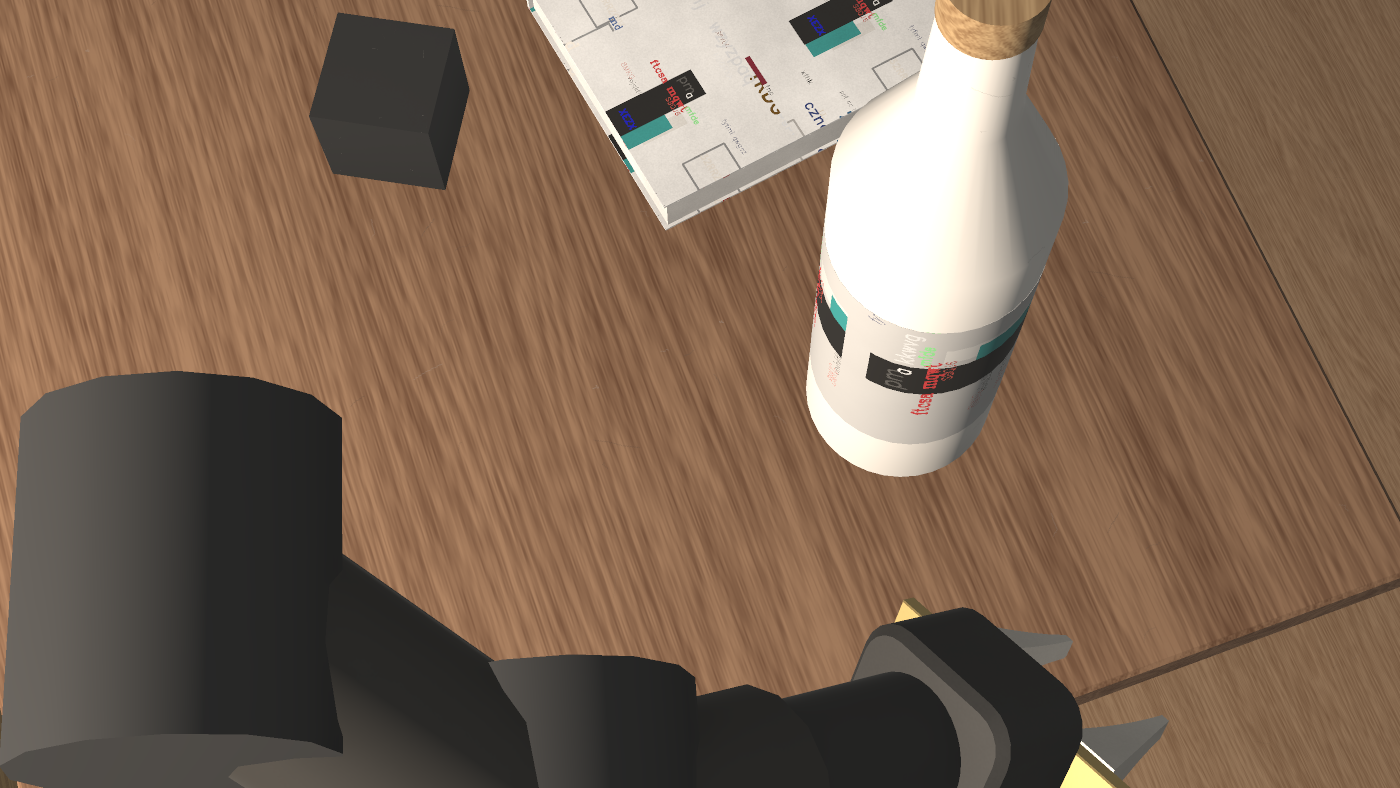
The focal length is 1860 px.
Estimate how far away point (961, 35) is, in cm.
49.1
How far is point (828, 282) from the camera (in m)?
0.638
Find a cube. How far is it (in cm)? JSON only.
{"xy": [390, 100], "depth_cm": 76.2}
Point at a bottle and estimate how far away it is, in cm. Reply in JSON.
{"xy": [934, 244], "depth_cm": 56.8}
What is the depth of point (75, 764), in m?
0.413
